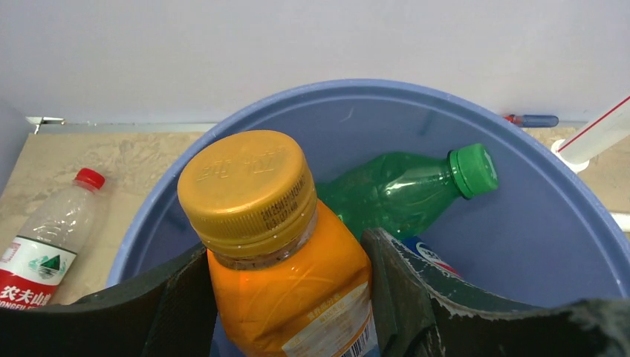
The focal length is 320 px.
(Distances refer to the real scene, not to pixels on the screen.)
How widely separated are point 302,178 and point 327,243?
1.08 inches

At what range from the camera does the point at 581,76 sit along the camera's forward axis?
46.2 cm

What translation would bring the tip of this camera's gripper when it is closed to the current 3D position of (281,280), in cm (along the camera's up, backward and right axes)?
(-0.6, 5.1, -0.4)

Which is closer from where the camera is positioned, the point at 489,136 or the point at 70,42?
the point at 489,136

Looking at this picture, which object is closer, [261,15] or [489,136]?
[489,136]

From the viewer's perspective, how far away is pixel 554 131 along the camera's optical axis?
52.4cm

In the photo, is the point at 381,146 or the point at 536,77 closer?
the point at 381,146

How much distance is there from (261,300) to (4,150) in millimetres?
591

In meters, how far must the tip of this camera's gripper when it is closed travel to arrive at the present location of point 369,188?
0.07

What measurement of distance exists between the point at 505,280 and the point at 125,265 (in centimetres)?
21.6

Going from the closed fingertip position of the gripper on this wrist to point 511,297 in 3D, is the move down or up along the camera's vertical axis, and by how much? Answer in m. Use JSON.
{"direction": "down", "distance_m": 0.049}

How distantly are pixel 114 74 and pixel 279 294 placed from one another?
0.47 m

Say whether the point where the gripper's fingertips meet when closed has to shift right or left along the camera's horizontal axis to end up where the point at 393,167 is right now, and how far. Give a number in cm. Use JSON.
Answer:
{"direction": "right", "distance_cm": 5.4}

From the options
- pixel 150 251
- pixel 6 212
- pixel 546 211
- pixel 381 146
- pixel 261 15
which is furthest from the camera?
pixel 6 212

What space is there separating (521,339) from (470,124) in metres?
0.16

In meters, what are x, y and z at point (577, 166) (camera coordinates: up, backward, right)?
(0.013, -0.284, 0.232)

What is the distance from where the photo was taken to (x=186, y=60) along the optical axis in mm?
418

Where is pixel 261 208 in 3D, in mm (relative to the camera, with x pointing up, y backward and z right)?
(-7, -82, -15)

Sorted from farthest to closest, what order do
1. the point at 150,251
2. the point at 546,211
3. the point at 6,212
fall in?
the point at 6,212 > the point at 546,211 > the point at 150,251

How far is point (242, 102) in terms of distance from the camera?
1.606 feet

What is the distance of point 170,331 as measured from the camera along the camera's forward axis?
7.8 cm

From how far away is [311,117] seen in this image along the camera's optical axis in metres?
0.20

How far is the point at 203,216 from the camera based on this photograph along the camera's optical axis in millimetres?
83

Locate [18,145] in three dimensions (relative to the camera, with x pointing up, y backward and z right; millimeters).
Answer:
(56, -490, -469)

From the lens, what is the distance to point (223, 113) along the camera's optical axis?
0.51 m

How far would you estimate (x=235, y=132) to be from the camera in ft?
0.59

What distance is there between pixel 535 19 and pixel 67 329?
1.625 feet
